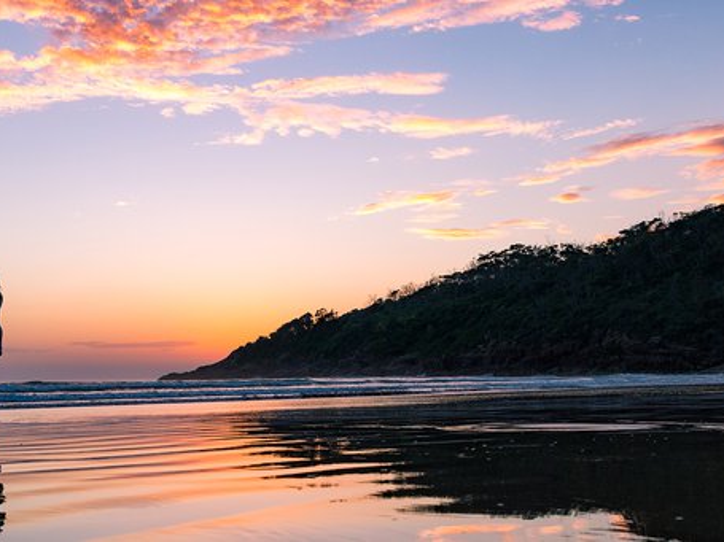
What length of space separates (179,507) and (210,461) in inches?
87.6

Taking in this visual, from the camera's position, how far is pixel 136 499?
4255mm

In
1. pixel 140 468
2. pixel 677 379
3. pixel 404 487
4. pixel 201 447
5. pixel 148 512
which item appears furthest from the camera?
pixel 677 379

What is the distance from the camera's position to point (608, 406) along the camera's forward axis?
46.0 ft

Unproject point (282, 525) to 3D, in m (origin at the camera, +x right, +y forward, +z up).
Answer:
(-0.30, 3.54, -0.95)

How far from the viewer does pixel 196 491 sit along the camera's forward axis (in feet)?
15.0

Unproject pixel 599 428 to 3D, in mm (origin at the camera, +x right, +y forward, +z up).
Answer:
(2143, 8861, -1431)

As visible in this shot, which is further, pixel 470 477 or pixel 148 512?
pixel 470 477

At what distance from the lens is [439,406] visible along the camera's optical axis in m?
15.0

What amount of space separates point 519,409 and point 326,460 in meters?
7.57

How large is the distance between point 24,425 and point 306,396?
13.3m

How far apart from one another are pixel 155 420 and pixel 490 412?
4311mm

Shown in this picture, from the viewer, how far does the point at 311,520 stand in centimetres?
365

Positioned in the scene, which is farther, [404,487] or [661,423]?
[661,423]

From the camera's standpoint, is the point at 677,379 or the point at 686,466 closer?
the point at 686,466

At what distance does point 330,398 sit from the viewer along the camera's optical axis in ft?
71.8

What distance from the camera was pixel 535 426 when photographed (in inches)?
366

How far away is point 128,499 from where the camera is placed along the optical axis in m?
4.25

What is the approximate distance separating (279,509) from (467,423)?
6.27 m

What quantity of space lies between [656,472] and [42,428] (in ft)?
23.7

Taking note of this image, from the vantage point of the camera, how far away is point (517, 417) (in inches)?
441

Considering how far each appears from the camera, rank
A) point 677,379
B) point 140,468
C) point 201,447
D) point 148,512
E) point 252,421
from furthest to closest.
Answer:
point 677,379 > point 252,421 > point 201,447 > point 140,468 > point 148,512

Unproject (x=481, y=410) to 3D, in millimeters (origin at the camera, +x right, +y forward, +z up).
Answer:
(1594, 13003, -1884)
